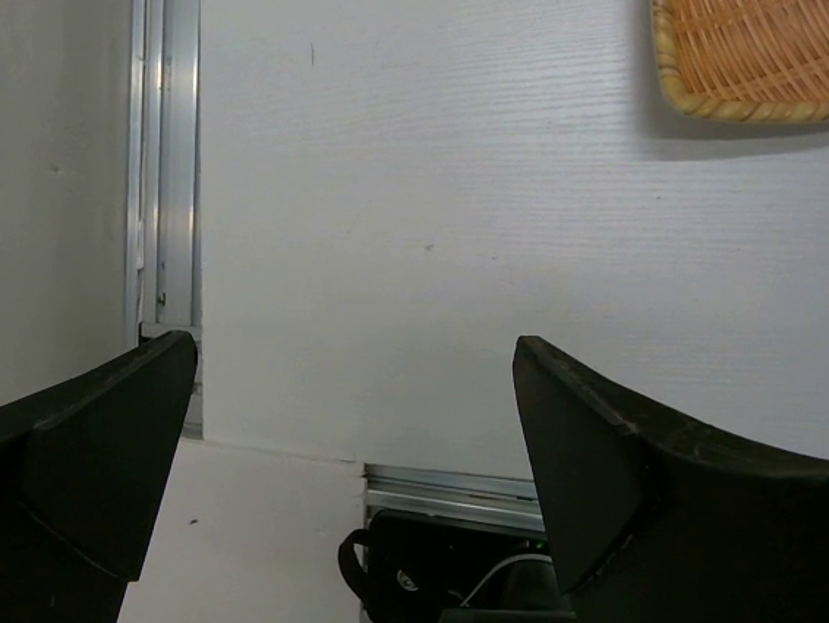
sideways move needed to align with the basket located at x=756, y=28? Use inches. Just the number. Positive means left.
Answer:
-7.4
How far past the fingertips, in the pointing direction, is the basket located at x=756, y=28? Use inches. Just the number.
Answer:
7.3
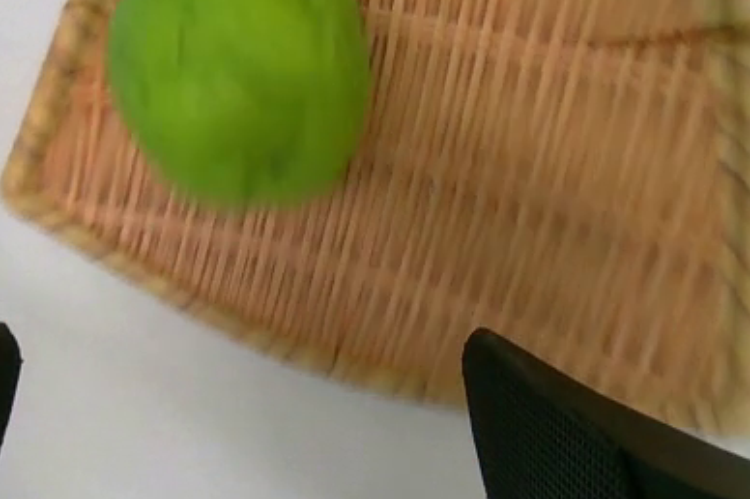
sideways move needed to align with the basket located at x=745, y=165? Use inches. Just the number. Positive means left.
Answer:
-4.6
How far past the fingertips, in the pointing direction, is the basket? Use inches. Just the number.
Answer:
1.8
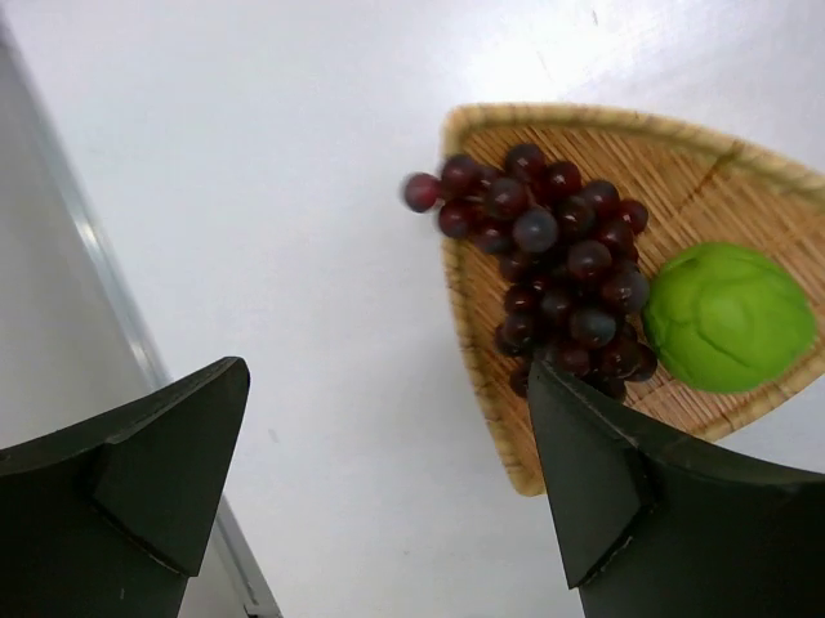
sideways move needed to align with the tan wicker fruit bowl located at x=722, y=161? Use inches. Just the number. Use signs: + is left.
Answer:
-6.2
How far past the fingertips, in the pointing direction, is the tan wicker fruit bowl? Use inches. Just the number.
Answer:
5.0
